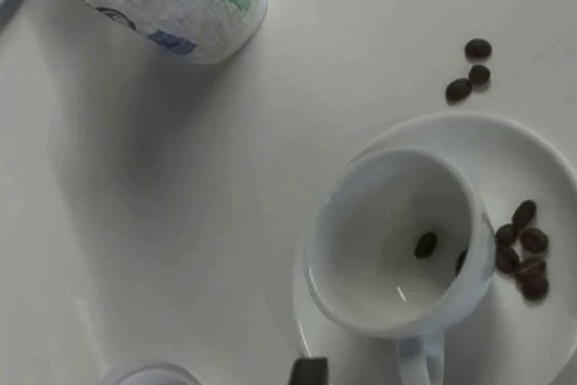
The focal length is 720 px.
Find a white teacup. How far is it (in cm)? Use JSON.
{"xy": [397, 296], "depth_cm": 27.6}
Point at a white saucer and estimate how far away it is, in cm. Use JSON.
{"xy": [515, 342], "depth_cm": 25.3}
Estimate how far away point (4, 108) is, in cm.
44.3
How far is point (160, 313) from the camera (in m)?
0.347
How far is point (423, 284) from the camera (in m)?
0.275
